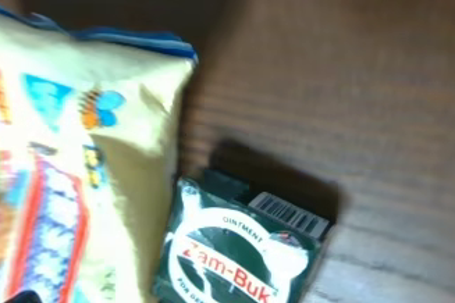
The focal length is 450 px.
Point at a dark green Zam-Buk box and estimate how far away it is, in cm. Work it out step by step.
Pixel: (244, 238)
Edge pixels: (167, 232), (302, 292)
Size in pixels = sqrt((302 - 167)**2 + (292 - 232)**2) = 148 px
Actual size ~ 6.2 cm
Distance = focal length * actual size / size in pixels = 450 * 6.2 / 148 = 18.9 cm
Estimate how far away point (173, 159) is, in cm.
20.4
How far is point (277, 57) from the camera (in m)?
0.185
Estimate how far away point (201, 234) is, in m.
0.188
